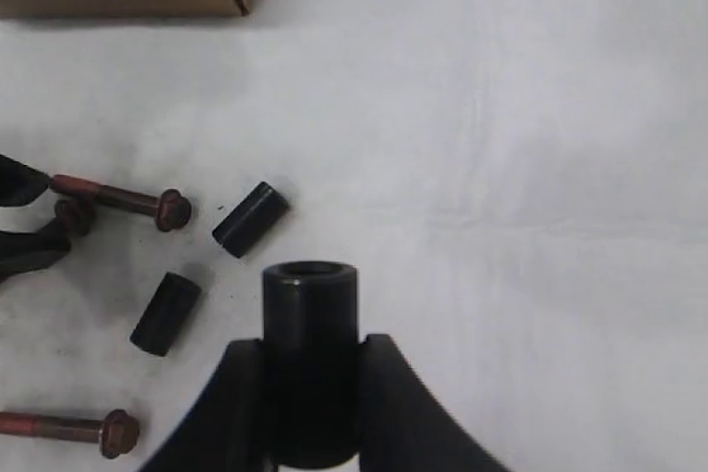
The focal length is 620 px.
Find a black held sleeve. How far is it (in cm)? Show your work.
Pixel: (311, 350)
Edge pixels: (311, 262), (311, 468)
Apparent size = 468 - 262 = 206 px
True size ≈ 3.6 cm
Depth = focal length · true size / apparent size = 620 · 3.6 / 206 = 10.8 cm
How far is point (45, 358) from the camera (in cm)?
28.7
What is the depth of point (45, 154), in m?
0.305
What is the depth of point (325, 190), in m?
0.273
